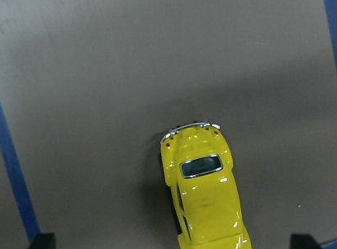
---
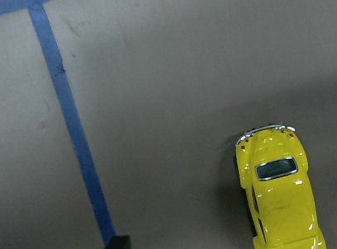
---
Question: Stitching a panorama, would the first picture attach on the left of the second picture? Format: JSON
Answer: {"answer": "no"}

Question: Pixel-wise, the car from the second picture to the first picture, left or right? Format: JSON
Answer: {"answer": "left"}

